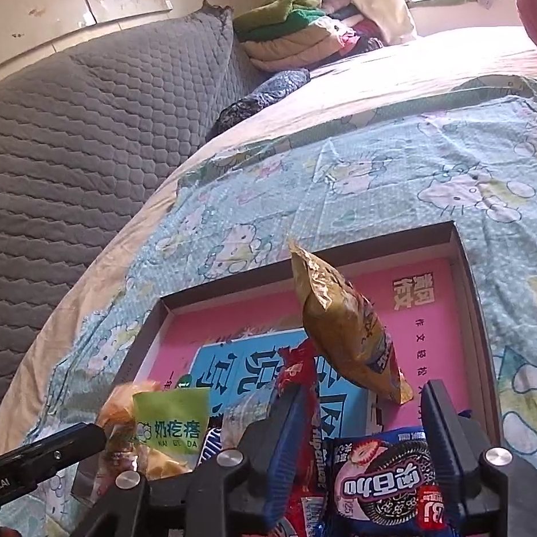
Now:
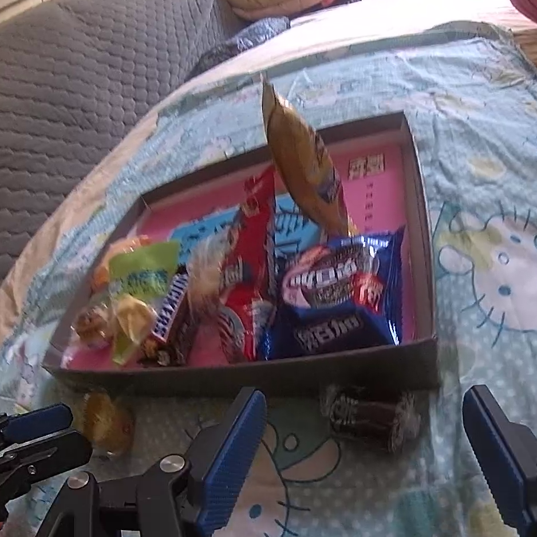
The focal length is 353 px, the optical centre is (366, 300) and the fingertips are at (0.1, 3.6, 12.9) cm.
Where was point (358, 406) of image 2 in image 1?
out of view
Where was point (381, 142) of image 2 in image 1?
[428, 257]
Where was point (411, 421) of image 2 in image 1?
out of view
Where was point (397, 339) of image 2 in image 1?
out of view
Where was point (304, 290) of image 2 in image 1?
[361, 500]
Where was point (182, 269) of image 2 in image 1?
[215, 424]
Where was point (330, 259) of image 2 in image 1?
[387, 459]
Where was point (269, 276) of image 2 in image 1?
[318, 469]
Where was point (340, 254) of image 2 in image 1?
[398, 454]
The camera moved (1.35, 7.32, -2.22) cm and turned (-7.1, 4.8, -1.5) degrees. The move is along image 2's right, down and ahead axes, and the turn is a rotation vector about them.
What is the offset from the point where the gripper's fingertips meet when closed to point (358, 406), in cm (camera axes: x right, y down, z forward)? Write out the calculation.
In image 1: out of view, so can't triangulate
Depth ≈ 13.5 cm
Right of the camera = (x − centre x) × depth ÷ focal length = (358 − 366) × 13.5 ÷ 353 = -0.3 cm
Down from the camera = (y − centre y) × depth ÷ focal length = (406 − 300) × 13.5 ÷ 353 = 4.1 cm
Offset = (right, down, depth) − fingertips = (-0.3, 4.1, 13.5) − (0.1, 3.6, 12.9) = (-0.4, 0.5, 0.6) cm
Between the fingers? yes
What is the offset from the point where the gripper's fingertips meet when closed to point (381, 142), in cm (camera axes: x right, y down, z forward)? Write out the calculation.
In image 1: (428, 257)
Lens distortion: too large to triangulate
Depth ≈ 28.8 cm
Right of the camera ≈ 1.3 cm
Down from the camera ≈ -13.9 cm
Offset = (right, down, depth) − fingertips = (1.3, -13.9, 28.8) − (0.1, 3.6, 12.9) = (1.2, -17.5, 15.9) cm
Between the fingers? no
